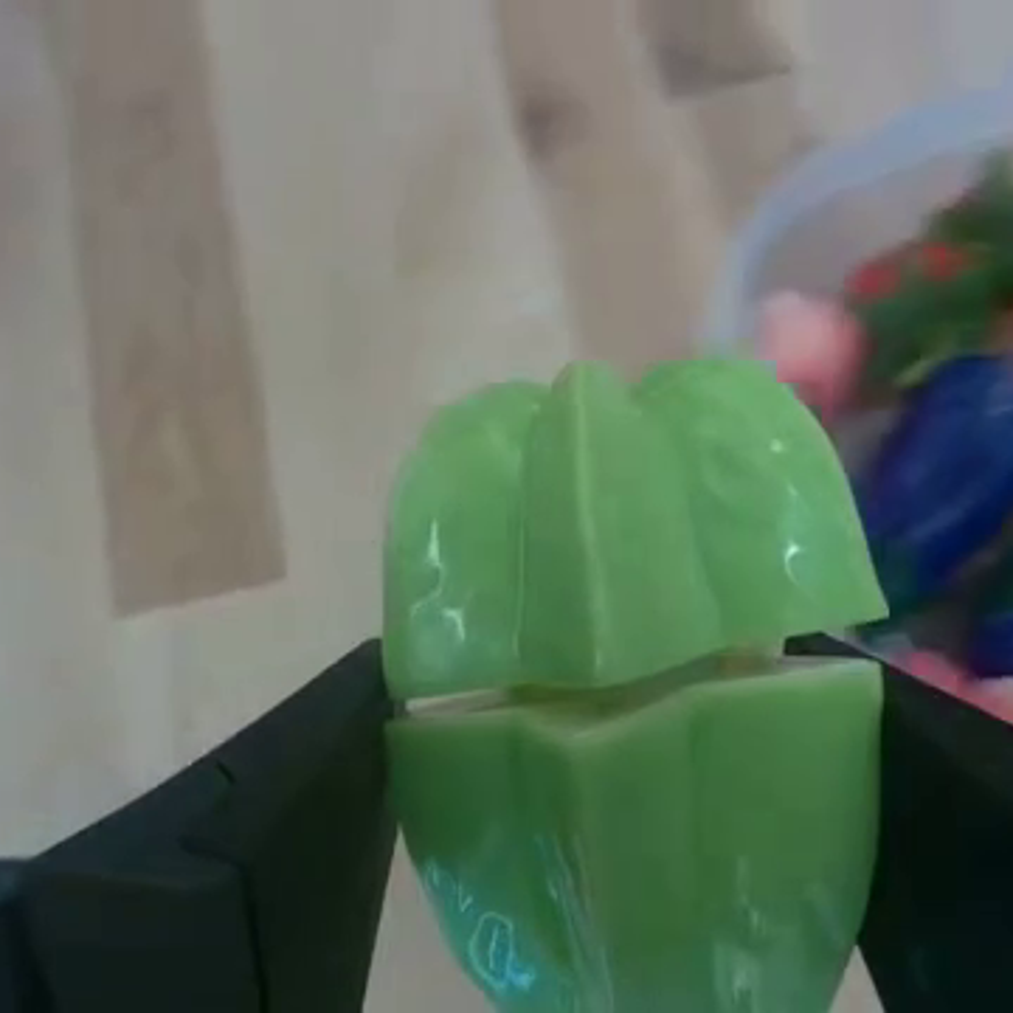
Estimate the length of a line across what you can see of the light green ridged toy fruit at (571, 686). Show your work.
Physical size ≈ 4.7 cm
Endpoints: (392, 686), (879, 686)
Apparent size = 879 - 392 = 487 px
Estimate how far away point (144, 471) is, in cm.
24.3
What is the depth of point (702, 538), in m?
0.085
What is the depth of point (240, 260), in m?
0.260
